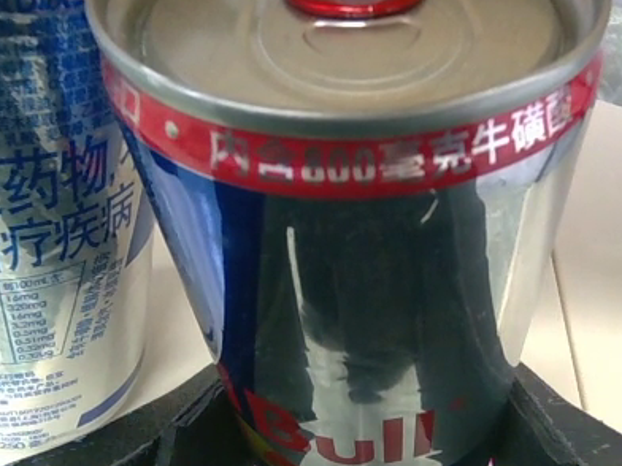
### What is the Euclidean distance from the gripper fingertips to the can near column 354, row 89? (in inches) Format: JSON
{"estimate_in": 3.7}

